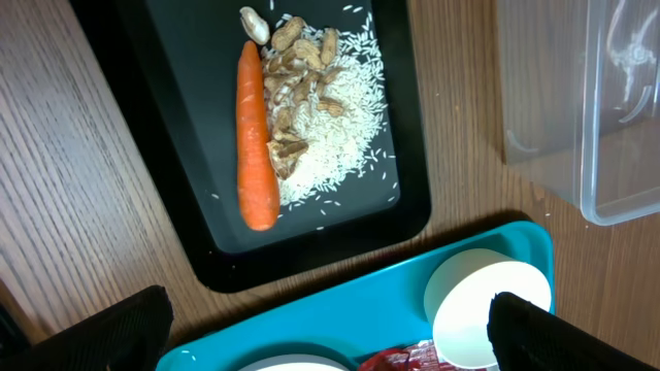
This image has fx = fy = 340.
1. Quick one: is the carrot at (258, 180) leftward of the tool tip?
yes
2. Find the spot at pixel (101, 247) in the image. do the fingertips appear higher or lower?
lower
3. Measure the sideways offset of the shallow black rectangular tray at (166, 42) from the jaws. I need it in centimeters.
11.1 centimeters to the left
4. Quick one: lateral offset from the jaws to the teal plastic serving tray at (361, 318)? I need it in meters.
0.032 meters to the right
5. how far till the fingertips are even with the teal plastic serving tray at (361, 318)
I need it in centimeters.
17.6 centimeters
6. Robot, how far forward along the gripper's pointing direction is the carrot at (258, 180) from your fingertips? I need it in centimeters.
14.9 centimeters
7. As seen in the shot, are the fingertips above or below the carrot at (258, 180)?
below
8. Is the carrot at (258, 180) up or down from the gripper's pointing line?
down
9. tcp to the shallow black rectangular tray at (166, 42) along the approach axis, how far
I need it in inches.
6.9 inches
